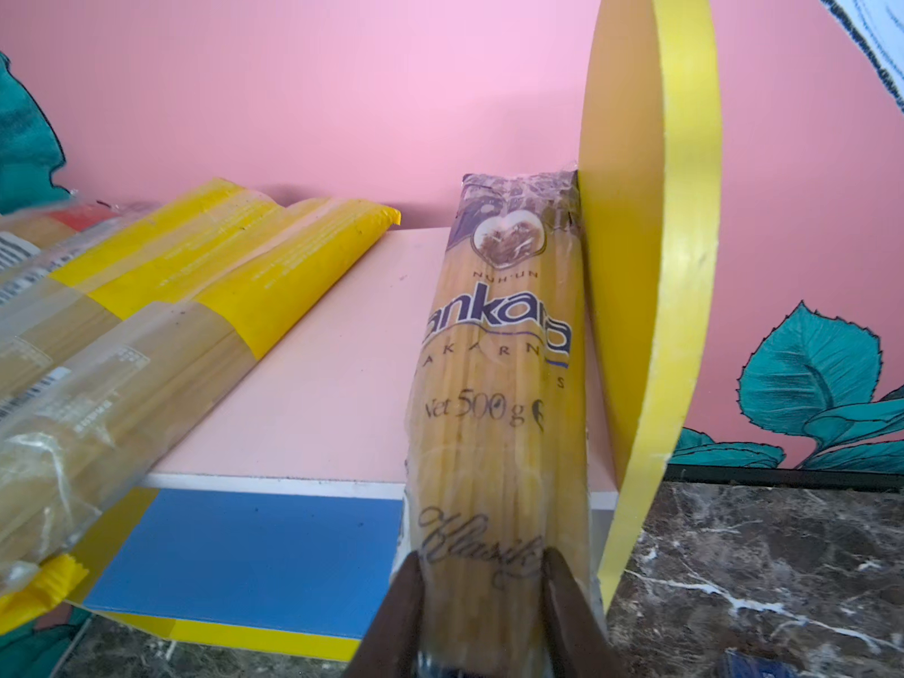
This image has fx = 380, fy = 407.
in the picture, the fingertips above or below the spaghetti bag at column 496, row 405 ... Below
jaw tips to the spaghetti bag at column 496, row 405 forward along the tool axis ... 3 cm
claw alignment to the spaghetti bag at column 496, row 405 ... Right by 1 cm, then up by 3 cm
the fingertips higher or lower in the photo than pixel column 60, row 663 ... Higher
